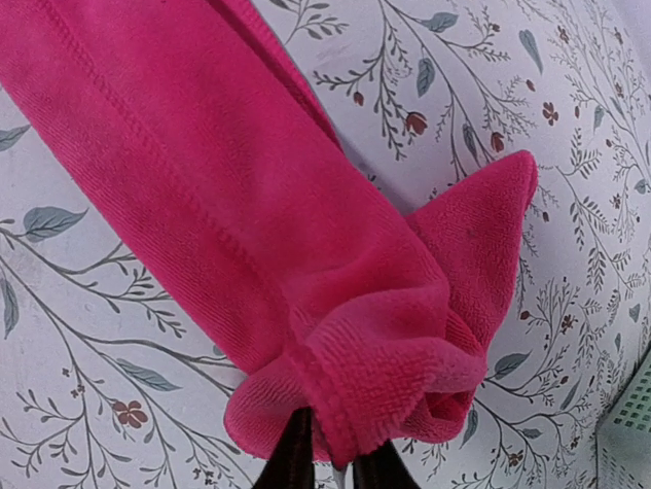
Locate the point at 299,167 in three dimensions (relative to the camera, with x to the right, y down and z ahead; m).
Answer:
(-0.009, -0.026, 0.116)

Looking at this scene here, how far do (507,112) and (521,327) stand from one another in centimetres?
12.7

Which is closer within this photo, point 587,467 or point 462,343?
point 462,343

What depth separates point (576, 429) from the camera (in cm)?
22.1

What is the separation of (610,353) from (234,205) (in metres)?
0.320

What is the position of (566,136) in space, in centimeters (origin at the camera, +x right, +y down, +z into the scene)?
(16.1, -7.2, 18.9)

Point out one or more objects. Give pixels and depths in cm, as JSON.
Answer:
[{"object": "towel", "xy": [223, 182], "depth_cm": 11.6}]

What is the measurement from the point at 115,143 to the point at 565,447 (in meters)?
0.372

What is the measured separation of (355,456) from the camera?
0.231 feet

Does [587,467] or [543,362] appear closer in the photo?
[543,362]

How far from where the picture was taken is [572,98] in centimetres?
19.2

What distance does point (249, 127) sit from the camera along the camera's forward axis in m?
0.113

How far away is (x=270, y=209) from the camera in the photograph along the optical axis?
0.118 meters

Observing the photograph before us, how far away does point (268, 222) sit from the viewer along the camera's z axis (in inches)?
4.69

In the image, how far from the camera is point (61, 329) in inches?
4.53

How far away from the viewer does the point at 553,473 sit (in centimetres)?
21.9

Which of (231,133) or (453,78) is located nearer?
(231,133)

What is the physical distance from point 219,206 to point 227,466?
0.120m
